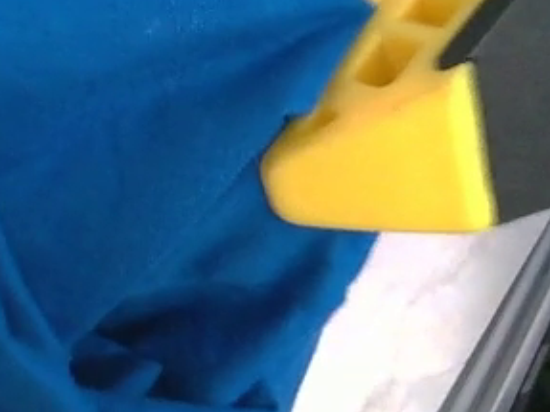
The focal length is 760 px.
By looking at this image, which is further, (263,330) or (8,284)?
(263,330)

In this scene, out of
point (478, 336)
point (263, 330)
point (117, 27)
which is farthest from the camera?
point (478, 336)

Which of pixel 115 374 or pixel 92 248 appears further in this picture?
pixel 115 374

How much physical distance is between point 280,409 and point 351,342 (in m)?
0.240

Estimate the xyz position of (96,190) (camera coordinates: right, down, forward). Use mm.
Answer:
(-34, -3, 140)

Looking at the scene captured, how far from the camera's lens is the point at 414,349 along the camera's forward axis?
43.7 centimetres

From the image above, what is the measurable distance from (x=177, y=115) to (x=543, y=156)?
0.214ft

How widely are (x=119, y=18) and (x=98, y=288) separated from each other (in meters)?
0.051

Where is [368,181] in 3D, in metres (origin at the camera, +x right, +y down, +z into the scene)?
(0.016, -0.004, 0.135)

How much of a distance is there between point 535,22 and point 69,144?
8.2 centimetres

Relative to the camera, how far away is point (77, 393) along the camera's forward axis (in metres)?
0.147

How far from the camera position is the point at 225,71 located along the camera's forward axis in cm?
13.3

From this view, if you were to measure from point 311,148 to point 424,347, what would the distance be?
33.0 centimetres

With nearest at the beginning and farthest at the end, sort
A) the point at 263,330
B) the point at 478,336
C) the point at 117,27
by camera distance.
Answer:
1. the point at 117,27
2. the point at 263,330
3. the point at 478,336

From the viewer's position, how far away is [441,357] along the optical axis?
1.463 feet

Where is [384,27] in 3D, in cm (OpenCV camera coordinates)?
(1.9, -3.2, 13.8)

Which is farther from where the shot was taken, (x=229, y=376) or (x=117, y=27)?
(x=229, y=376)

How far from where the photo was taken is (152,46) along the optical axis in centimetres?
13.0

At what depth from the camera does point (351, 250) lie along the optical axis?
162mm

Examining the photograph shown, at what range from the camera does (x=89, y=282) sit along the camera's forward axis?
0.470 ft

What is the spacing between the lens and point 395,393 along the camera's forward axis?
1.355 ft

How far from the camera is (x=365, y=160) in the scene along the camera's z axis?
133 mm

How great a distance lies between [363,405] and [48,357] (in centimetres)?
27.7
